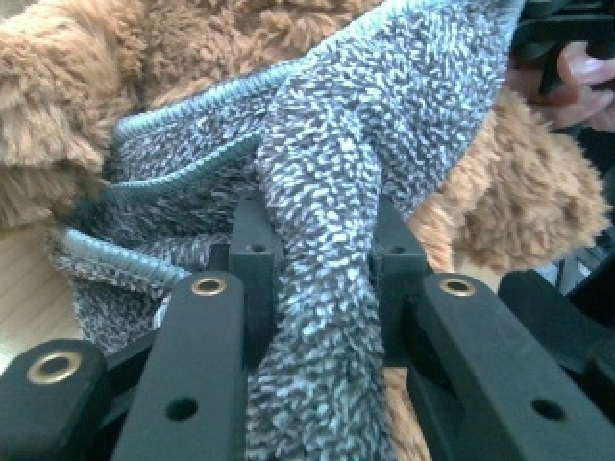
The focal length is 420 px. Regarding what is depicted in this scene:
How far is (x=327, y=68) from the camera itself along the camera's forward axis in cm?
9.5

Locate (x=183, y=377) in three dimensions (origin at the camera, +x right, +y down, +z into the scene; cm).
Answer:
(-1.6, 1.9, 5.4)

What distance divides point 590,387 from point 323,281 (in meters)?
0.04

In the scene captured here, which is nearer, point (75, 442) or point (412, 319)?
point (75, 442)

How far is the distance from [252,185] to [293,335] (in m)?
0.04

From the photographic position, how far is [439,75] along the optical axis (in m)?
0.12

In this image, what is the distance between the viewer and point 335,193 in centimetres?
8.5

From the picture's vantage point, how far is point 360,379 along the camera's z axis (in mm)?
73

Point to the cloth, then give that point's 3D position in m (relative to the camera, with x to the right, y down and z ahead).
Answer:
(329, 193), at (0.004, -0.008, 0.085)

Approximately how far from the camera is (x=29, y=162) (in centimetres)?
10.3

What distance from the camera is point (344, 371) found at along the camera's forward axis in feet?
0.24

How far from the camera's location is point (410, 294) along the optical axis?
0.270ft

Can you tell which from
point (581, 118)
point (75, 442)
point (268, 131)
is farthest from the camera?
point (581, 118)

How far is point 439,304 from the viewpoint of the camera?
7.0cm

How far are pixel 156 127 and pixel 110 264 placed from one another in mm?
41

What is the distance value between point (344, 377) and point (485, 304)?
0.03m

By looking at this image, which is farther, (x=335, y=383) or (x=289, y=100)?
(x=289, y=100)

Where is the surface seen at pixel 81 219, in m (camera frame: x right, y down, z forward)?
(-0.066, -0.003, 0.118)
